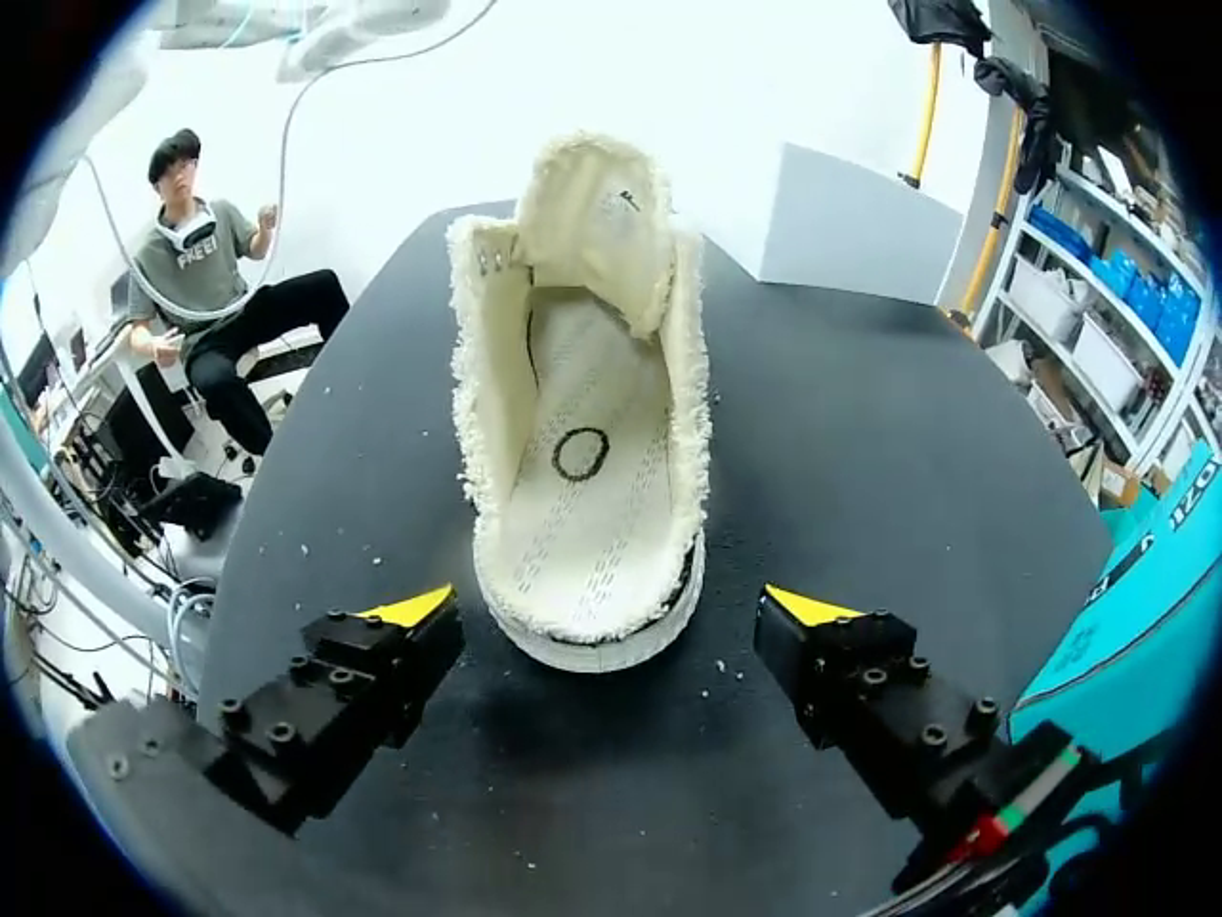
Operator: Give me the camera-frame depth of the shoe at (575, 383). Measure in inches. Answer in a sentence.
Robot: Measured from the camera, the shoe at (575, 383) is 8.1 inches away.
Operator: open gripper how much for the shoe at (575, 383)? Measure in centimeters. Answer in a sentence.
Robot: The estimated width of the shoe at (575, 383) is 7.6 centimeters.
